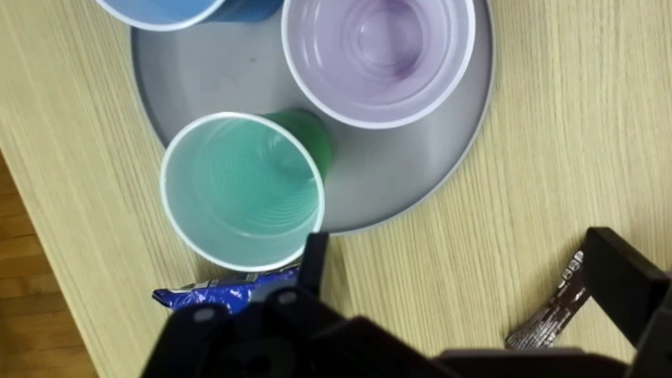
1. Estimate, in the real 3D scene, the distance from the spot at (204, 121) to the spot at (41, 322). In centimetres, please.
Around 158.2 centimetres
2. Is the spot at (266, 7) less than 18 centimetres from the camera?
Nope
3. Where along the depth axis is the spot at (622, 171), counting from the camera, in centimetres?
Around 33.3 centimetres
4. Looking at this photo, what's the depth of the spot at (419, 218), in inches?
Around 14.6 inches
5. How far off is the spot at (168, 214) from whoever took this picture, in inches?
Around 10.8 inches
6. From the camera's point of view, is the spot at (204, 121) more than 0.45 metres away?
Nope
